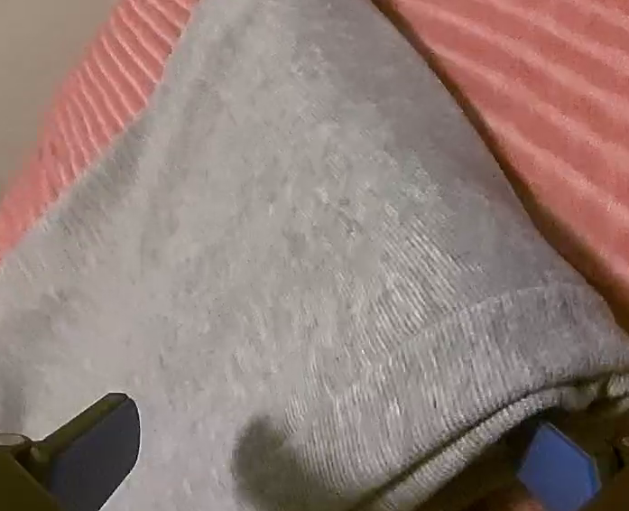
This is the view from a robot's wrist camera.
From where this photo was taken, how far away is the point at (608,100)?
184 mm
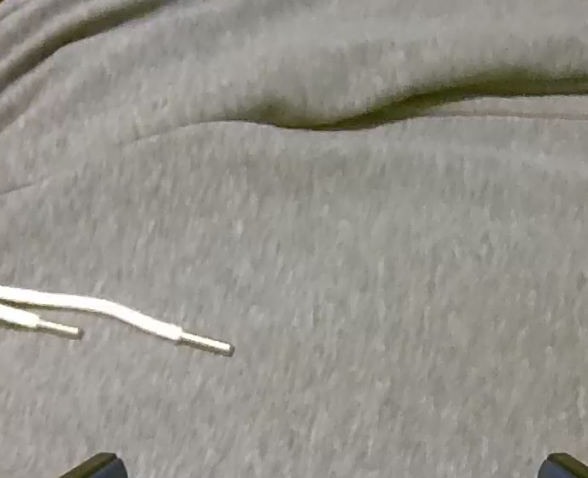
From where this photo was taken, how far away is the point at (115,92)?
354 mm
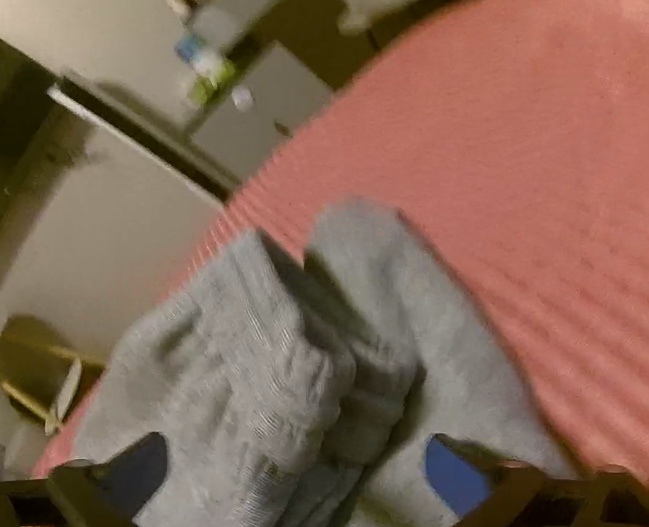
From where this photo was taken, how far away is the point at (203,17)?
1169 mm
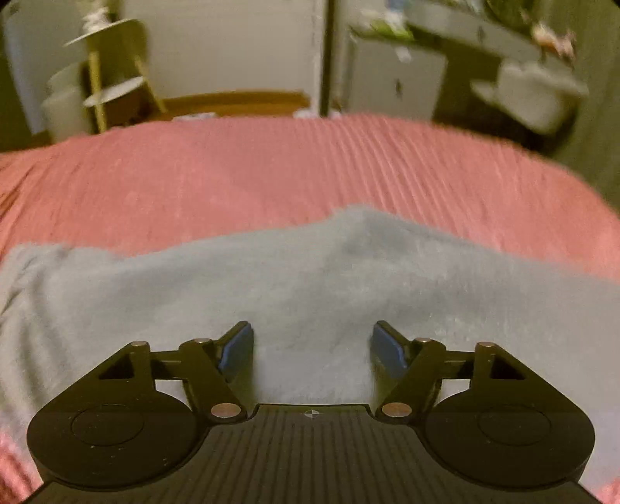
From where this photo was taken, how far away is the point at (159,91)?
1373 mm
